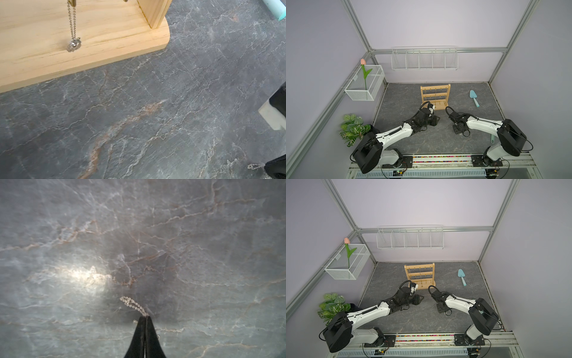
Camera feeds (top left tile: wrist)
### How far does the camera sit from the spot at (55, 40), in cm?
21.6cm

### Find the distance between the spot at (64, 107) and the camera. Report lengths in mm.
206mm

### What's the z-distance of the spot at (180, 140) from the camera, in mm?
221mm

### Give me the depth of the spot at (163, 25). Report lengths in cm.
26.2cm

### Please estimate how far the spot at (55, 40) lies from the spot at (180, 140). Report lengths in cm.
16.4cm

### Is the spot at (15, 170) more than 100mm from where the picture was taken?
yes

